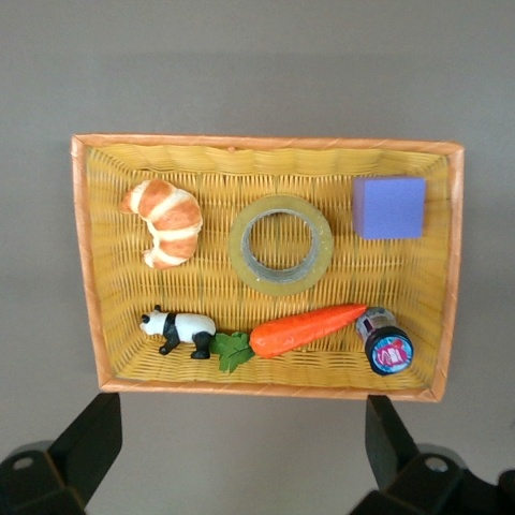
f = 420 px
Give an estimate of the distance between the tape @ (289, 281) and the basket @ (406, 276). Give it in mm.
147 millimetres

What's the distance to the purple cube from the camera position (mm)?
419 millimetres

How wide must the gripper open to fit around the tape (mm)?
112 millimetres

